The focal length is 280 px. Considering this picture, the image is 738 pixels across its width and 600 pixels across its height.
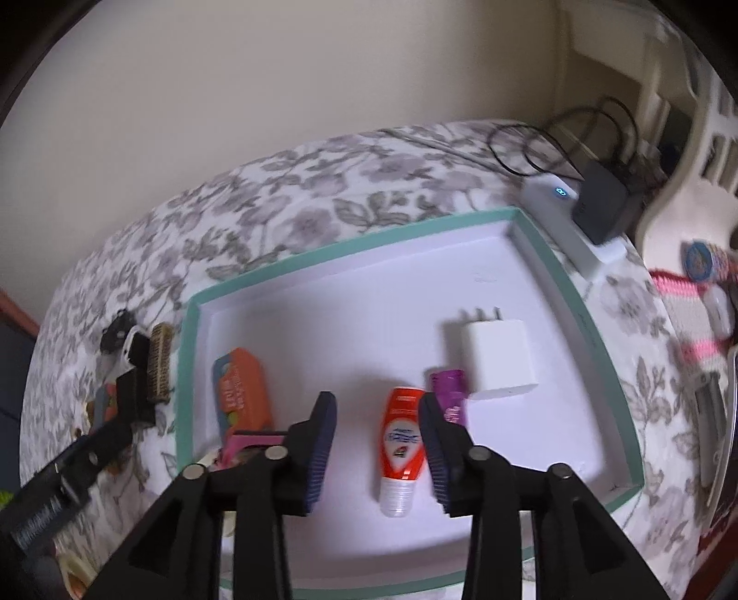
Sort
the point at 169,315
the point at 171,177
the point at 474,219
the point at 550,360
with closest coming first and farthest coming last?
the point at 550,360 → the point at 474,219 → the point at 169,315 → the point at 171,177

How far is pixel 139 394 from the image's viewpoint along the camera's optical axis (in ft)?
0.603

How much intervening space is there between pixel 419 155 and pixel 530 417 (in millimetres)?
304

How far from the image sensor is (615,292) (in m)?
0.179

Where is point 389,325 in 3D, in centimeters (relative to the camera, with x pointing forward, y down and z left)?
(19.6, 0.0, -1.0)

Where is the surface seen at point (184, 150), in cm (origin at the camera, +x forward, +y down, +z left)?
(32.9, -29.4, 32.0)

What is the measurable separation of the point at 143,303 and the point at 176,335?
0.101m

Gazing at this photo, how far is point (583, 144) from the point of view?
0.276 meters

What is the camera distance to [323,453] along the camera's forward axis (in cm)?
8.8

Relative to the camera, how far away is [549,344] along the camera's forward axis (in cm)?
17.0

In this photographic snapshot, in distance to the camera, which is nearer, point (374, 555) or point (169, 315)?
point (374, 555)

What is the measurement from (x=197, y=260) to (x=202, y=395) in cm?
16.9

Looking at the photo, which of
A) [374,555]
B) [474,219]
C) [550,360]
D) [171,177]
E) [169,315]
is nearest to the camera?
[374,555]

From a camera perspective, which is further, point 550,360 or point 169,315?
point 169,315

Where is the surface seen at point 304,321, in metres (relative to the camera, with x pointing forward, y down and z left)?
(0.209, -0.003, 0.052)

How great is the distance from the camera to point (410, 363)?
0.596 ft

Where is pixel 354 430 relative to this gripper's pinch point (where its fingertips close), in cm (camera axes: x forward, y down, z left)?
(3.8, 2.8, 1.3)

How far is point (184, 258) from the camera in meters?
0.285

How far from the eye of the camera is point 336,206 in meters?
0.269

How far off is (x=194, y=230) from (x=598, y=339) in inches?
17.32

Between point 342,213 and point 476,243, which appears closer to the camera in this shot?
point 476,243

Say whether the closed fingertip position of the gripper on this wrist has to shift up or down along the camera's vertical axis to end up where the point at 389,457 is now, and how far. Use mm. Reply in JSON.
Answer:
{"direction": "down", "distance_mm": 33}

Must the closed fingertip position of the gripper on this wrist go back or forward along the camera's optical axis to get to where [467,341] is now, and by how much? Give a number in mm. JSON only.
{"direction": "forward", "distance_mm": 30}

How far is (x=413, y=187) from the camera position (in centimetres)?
26.6

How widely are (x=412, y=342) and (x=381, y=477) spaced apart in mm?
90

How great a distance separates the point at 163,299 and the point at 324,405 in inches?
10.52

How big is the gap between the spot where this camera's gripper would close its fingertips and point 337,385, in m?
0.059
